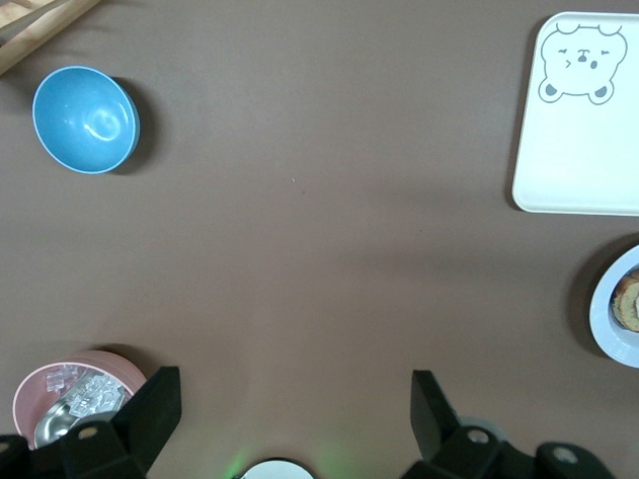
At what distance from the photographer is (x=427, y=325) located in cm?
63.2

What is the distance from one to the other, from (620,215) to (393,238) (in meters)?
0.342

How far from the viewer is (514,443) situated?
68.5cm

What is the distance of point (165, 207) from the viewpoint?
0.590 meters

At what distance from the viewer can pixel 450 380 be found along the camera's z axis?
0.656 meters

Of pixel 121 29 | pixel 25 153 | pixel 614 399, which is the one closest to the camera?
pixel 121 29

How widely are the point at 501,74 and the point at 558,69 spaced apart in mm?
76

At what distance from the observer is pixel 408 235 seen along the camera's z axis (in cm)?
59.7

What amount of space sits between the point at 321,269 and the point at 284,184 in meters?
0.143

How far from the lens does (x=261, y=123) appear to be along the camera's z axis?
55.9 centimetres

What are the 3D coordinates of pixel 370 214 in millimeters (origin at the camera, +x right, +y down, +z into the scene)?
(76, -38, 590)

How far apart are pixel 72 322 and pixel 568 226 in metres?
0.800

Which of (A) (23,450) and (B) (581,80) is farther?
(B) (581,80)

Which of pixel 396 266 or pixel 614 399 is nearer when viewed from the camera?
pixel 396 266

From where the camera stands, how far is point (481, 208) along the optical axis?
58.5 centimetres

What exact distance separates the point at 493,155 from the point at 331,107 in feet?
0.800

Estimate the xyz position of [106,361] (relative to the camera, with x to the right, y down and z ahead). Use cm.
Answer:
(-32.9, 18.8, 60.3)

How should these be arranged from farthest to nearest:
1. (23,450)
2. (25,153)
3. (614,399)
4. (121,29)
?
(614,399), (25,153), (121,29), (23,450)

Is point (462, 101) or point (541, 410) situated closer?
point (462, 101)

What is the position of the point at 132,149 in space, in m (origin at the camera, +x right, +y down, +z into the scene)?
(-0.254, -0.122, 0.531)

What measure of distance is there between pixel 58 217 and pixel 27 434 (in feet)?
1.148

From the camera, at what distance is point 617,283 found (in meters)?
0.583

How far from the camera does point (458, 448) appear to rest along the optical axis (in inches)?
3.93
